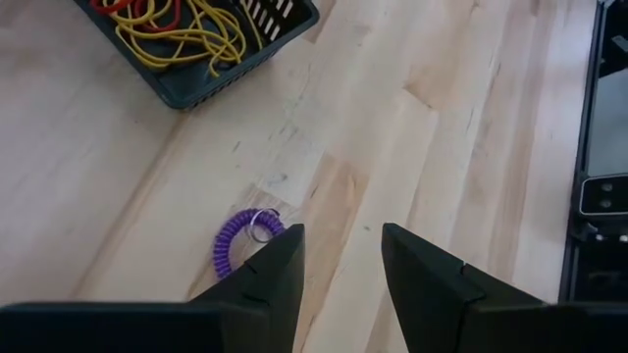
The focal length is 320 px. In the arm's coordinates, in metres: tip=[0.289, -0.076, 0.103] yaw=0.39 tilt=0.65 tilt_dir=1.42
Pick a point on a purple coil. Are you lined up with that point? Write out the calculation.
Purple coil: pixel (238, 235)
Where the gripper would land if lowered vertically: (269, 238)
Error right in the picture ≈ -0.020 m
Error up in the picture ≈ 0.001 m
Picture right, in the arm's axes = (cos(yaw), sin(yaw)) = (cos(0.39), sin(0.39)) = (0.925, 0.380)
Picture up, in the arm's axes = (-sin(yaw), cos(yaw)) = (-0.380, 0.925)
Move = error right × picture right + error up × picture up = -0.020 × (0.925, 0.380) + 0.001 × (-0.380, 0.925) = (-0.019, -0.007) m
Target = tip + move = (0.289, -0.076) + (-0.019, -0.007) = (0.270, -0.083) m
Length of the move = √((-0.019)² + (-0.007)²) = 0.02025 m
Lined up (within 0.02 m)? 0.02025 ≥ 0.02, so no
